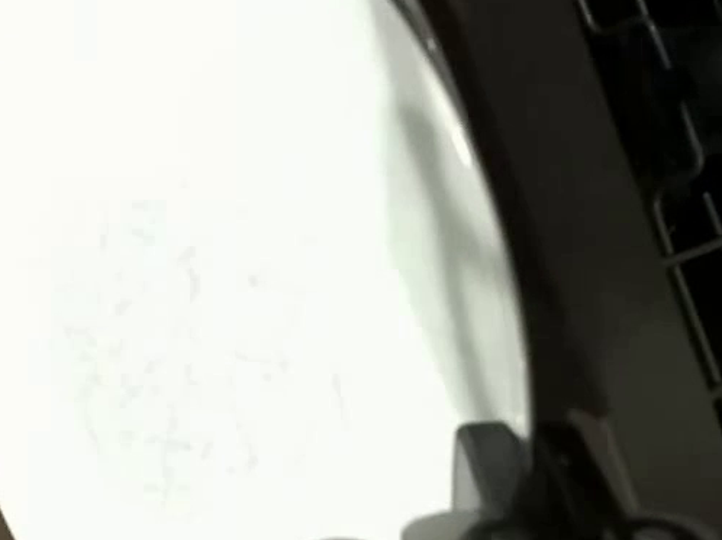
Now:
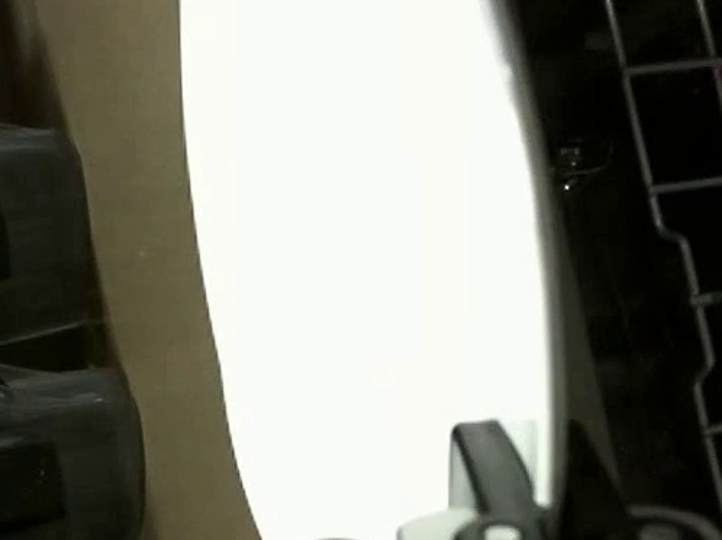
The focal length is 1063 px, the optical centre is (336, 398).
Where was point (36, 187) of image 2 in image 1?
out of view
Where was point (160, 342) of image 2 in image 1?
out of view
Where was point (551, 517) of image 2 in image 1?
on the gripper
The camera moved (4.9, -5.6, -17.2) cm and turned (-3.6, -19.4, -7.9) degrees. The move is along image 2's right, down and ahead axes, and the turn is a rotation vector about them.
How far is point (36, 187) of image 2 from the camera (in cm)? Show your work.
Match in image 1: out of view, so can't triangulate
Estimated depth: about 76.4 cm
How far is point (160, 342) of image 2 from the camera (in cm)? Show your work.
Match in image 1: out of view, so can't triangulate
Estimated depth: about 67.2 cm
